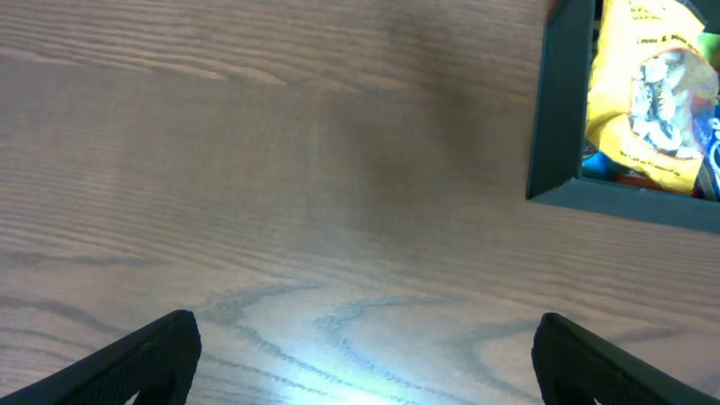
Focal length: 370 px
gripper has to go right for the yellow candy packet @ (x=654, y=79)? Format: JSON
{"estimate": true}

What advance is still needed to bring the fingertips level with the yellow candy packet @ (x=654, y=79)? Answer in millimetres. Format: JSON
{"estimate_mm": 204}

